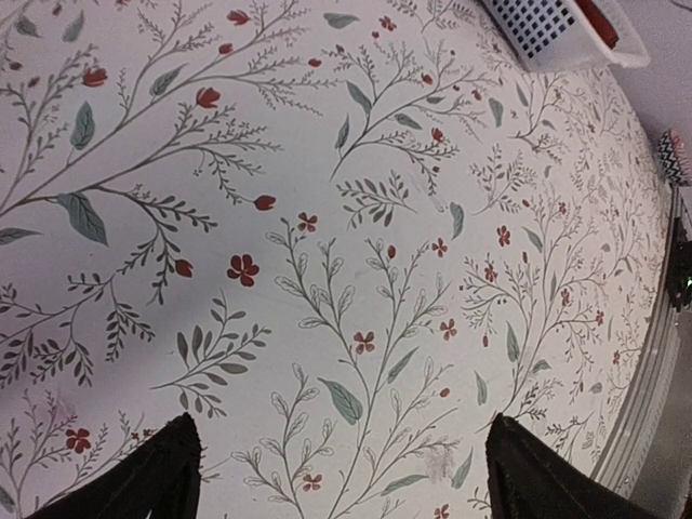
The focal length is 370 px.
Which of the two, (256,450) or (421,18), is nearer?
(256,450)

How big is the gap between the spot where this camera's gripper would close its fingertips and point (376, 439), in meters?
0.121

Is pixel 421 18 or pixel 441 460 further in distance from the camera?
pixel 421 18

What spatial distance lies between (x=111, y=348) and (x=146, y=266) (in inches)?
1.78

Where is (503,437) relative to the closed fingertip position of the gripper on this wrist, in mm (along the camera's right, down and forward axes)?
(42, -3, -10)

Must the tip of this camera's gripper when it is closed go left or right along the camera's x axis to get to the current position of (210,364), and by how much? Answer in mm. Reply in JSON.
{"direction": "left", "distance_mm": 67}

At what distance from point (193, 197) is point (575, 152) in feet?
1.288

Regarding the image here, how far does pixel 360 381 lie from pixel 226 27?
24.2 cm

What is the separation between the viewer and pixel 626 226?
0.382 m

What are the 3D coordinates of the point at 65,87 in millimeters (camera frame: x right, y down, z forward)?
(-164, -99, 160)

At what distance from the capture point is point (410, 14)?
28.4 cm

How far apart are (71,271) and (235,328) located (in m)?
0.091

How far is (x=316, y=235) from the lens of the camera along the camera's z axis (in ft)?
0.681

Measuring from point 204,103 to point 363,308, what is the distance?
0.153 meters

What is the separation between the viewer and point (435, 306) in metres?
0.231

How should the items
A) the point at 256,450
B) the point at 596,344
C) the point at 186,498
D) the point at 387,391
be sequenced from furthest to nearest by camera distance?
the point at 596,344 > the point at 387,391 > the point at 256,450 > the point at 186,498

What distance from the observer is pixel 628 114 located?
487 millimetres

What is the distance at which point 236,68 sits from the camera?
0.678 ft

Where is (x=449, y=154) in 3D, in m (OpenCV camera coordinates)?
(0.080, -0.075, 0.263)

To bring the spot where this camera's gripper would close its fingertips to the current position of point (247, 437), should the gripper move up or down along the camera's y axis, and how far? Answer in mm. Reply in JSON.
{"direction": "down", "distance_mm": 43}

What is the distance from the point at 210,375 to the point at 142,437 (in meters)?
0.049

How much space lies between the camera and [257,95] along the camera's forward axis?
209mm

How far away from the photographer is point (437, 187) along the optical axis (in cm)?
25.1

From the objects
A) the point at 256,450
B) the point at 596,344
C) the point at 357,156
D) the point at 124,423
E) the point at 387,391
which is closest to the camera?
the point at 124,423

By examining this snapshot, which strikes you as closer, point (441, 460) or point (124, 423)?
point (124, 423)

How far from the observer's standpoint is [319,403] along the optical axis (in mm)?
190

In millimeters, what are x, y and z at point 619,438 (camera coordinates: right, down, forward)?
(321, 215, 308)
